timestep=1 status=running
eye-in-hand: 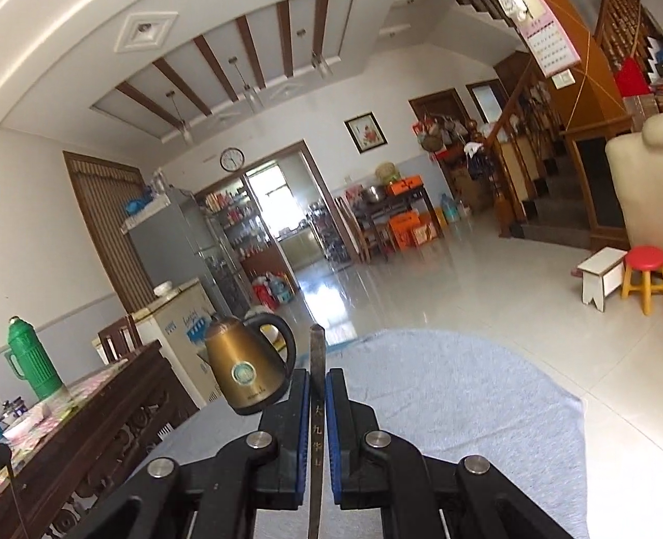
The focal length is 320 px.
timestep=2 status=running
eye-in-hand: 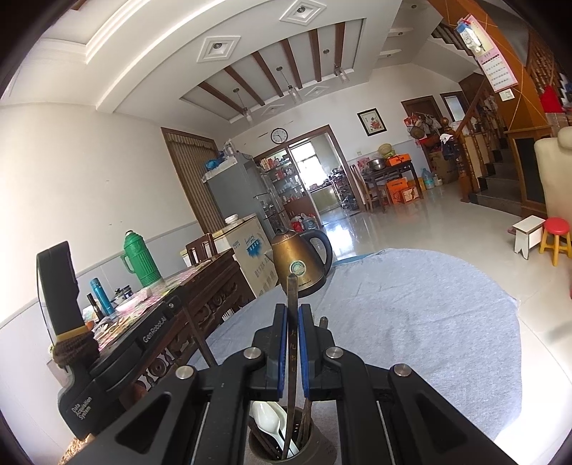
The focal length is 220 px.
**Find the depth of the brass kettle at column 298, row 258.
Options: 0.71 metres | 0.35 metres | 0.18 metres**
0.71 metres

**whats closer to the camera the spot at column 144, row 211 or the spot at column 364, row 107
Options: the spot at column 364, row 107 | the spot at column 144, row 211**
the spot at column 144, row 211

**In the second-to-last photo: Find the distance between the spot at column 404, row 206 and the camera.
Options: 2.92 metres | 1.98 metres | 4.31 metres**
4.31 metres

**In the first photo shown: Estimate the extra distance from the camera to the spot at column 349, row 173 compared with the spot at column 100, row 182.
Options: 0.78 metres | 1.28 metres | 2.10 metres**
2.10 metres

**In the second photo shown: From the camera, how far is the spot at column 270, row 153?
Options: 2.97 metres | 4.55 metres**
4.55 metres

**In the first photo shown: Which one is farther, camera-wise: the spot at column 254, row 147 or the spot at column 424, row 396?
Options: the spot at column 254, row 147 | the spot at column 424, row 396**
the spot at column 254, row 147

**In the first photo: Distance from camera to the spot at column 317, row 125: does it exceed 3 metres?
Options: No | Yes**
Yes

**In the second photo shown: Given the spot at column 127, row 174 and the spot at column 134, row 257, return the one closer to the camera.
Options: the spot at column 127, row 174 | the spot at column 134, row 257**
the spot at column 134, row 257

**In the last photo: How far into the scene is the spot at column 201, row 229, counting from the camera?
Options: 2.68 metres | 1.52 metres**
2.68 metres

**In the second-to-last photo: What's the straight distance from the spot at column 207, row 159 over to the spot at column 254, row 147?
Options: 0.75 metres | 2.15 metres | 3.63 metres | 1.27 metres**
0.75 metres

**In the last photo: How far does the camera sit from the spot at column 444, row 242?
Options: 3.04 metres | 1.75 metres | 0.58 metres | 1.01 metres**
1.75 metres

